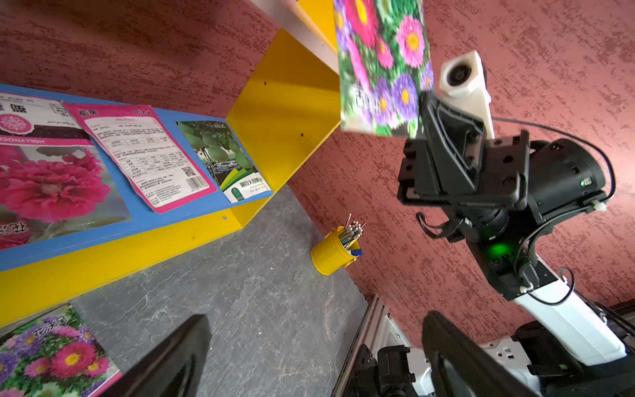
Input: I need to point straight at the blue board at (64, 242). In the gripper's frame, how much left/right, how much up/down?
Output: The in-plane displacement from the gripper axis to the blue board at (64, 242) amounts to 23.2 cm to the left and 4.0 cm down.
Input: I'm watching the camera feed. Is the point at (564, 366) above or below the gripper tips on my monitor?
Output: The point at (564, 366) appears below the gripper tips in the photo.
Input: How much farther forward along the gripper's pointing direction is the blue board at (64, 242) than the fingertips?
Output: In the pointing direction, the distance still to close between the jaws and the blue board at (64, 242) is 10.5 cm.
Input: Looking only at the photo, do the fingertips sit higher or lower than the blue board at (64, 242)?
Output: In the photo, the fingertips appear lower than the blue board at (64, 242).
